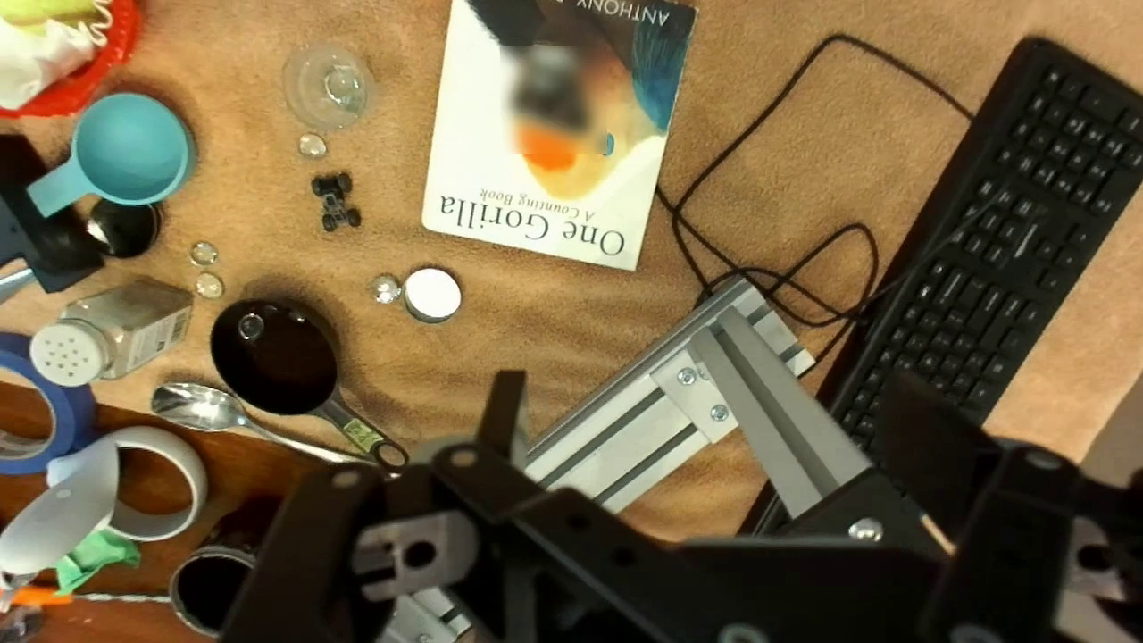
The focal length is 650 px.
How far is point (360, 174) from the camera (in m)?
0.473
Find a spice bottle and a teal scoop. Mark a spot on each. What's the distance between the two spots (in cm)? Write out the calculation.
Spice bottle: at (144, 330), depth ≈ 43.4 cm
Teal scoop: at (134, 147), depth ≈ 45.4 cm
Offset across the image ≈ 12.8 cm
Depth offset = 45.4 - 43.4 = 2.0 cm
Total distance = √(offset across the image² + depth offset²) = √(12.8² + 2.0²) = 13.0 cm
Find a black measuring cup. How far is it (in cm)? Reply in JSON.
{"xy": [275, 362], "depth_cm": 50.8}
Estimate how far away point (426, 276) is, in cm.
49.1
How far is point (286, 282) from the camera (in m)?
0.493
